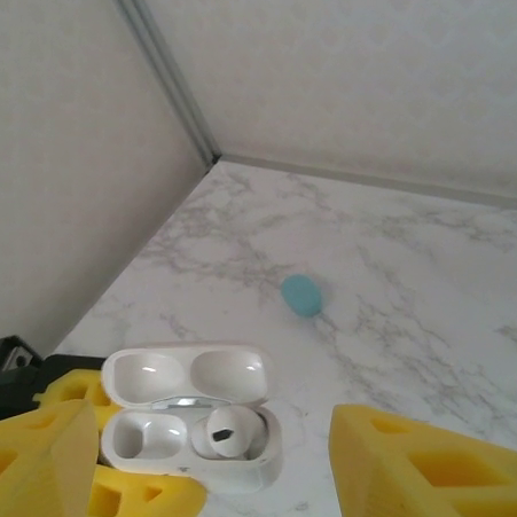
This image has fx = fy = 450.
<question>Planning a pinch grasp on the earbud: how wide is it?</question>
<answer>approx. 0.6 inches</answer>
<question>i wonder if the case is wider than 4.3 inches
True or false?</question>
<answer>false</answer>
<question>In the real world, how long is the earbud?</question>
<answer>approx. 0.9 inches</answer>
